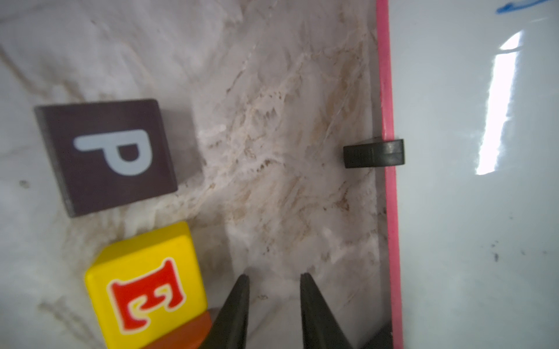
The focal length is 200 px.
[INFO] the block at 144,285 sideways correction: Left by 1.7 inches.
